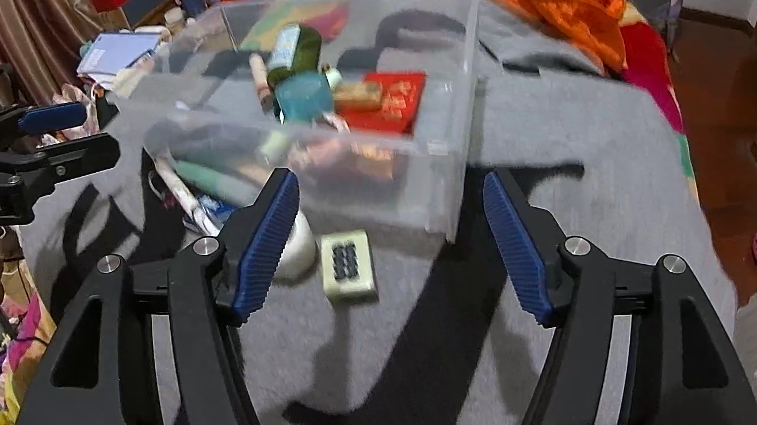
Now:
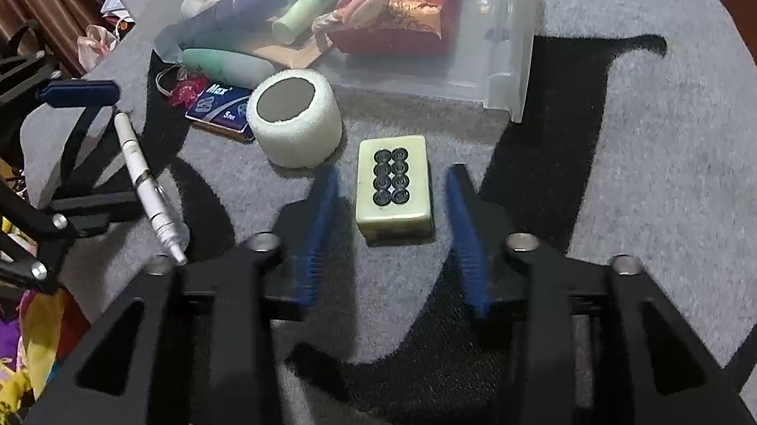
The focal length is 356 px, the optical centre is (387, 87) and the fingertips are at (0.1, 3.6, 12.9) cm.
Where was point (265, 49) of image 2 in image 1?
[248, 168]
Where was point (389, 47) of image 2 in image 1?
[352, 180]
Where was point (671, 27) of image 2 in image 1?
[593, 151]
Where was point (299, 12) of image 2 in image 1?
[278, 145]
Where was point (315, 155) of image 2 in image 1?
[296, 270]
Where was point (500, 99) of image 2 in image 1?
[438, 227]
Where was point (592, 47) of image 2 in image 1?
[518, 177]
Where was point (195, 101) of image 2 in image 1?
[190, 209]
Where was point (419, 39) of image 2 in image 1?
[375, 180]
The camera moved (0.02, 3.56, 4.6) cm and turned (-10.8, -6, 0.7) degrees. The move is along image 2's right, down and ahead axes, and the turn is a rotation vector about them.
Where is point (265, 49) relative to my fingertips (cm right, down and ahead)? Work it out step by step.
In image 1: (248, 168)
Lens distortion: too large to triangulate
Estimated depth ≈ 17.4 cm
Right of the camera ≈ -6.3 cm
Down from the camera ≈ -2.0 cm
From the fingertips = (right, down, depth) - fingertips = (-6.3, -2.0, 17.4) - (0.1, 3.6, 12.9) = (-6.4, -5.6, 4.5) cm
Would the fingertips close on that exact spot? no
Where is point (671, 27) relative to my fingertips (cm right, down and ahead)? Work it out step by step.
In image 1: (593, 151)
Lens distortion: too large to triangulate
Estimated depth ≈ 15.0 cm
Right of the camera ≈ 15.9 cm
Down from the camera ≈ -3.4 cm
From the fingertips = (right, down, depth) - fingertips = (15.9, -3.4, 15.0) - (0.1, 3.6, 12.9) = (15.8, -7.0, 2.1) cm
Would the fingertips close on that exact spot? no
